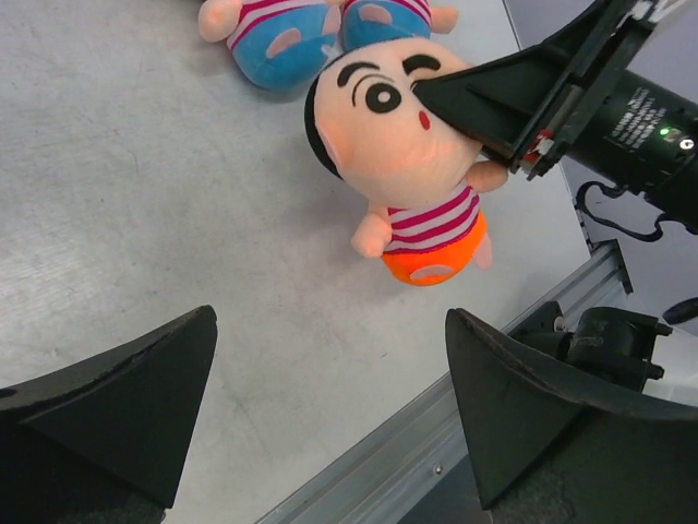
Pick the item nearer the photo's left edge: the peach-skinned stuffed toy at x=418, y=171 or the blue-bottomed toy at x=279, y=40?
the blue-bottomed toy
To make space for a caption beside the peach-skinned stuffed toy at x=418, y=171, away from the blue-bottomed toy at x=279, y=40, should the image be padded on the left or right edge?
right
